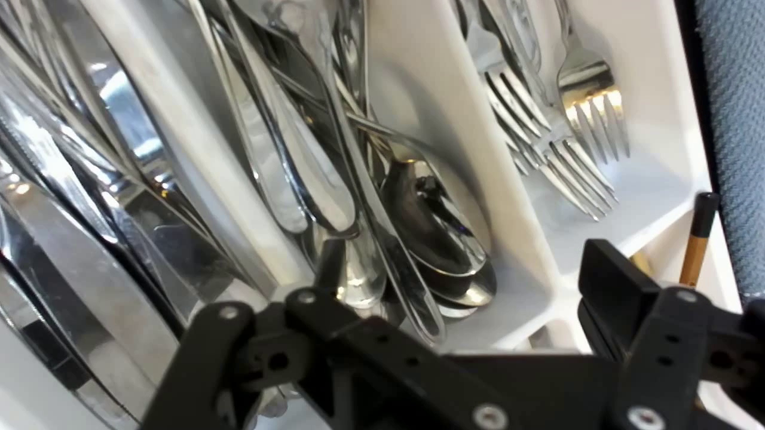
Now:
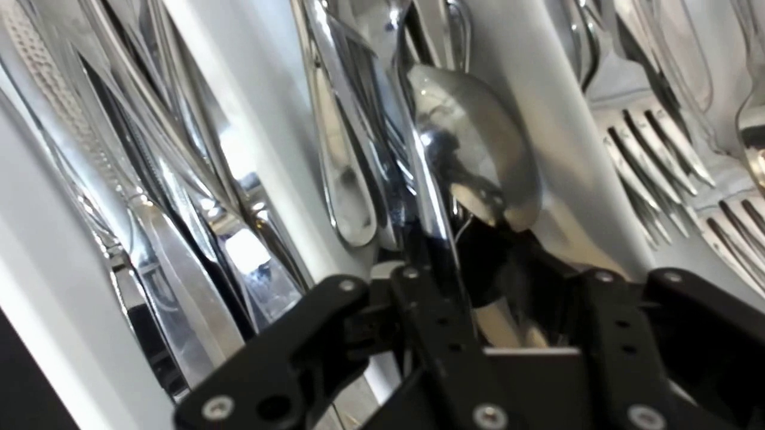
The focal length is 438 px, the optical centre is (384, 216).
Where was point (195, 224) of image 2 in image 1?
[86, 202]
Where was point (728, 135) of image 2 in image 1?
[553, 91]
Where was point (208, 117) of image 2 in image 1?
[90, 78]
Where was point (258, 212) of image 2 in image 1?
[162, 183]
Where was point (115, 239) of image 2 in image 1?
out of view
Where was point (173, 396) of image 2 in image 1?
[82, 397]
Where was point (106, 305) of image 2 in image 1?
out of view
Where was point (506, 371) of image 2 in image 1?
on the gripper
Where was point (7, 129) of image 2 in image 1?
out of view
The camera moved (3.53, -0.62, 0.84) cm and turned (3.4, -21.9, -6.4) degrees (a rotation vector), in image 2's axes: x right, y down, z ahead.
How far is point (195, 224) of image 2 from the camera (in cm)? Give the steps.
Same point in image 1: (86, 202)
Lens distortion: small
Without the rotation = (86, 202) rotated by (-3.4, 21.9, 6.4) degrees = (290, 209)
Disparity in x = 290 − 195 = 95 px
Pixels from centre = 290 − 384 = -94 px
Depth = (focal length × move right − pixels from centre × move ahead) / disparity = (438 × 3.53 − (-94) × 0.84) / 95 = (1546.14 − (-78.96)) / 95 = 1625.1 / 95 = 17.1 cm
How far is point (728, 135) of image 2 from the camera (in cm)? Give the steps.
Same point in image 1: (553, 91)
Lens distortion: small
Without the rotation = (553, 91) rotated by (-3.4, 21.9, 6.4) degrees = (804, 124)
Disparity in x = 804 − 728 = 76 px
Pixels from centre = 804 − 384 = 420 px
Depth = (focal length × move right − pixels from centre × move ahead) / disparity = (438 × 3.53 − 420 × 0.84) / 76 = (1546.14 − 352.8) / 76 = 1193.34 / 76 = 15.7 cm
